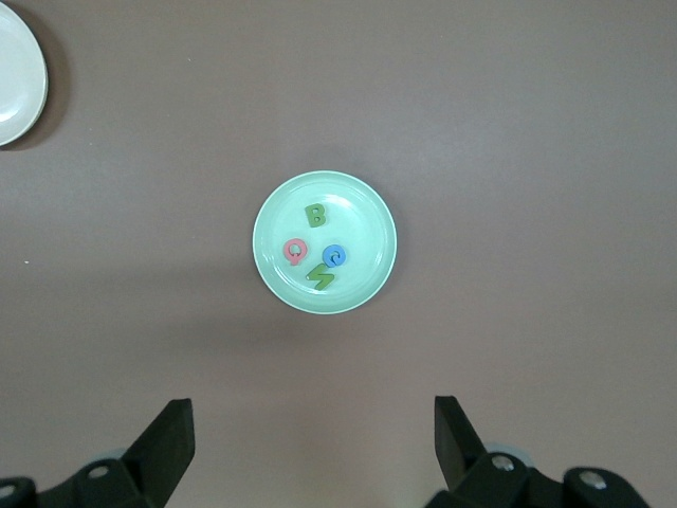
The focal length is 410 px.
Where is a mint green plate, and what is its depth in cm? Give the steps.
Pixel: (325, 237)
Edges: (253, 242), (396, 242)
Size in the image = 396 - 253 = 143 px
Actual size ≈ 19.7 cm
Distance from the camera = focal length · actual size / size in the image = 410 · 19.7 / 143 = 56.5 cm
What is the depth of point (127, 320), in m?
0.611
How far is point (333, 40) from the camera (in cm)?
55.4
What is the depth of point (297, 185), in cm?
56.7
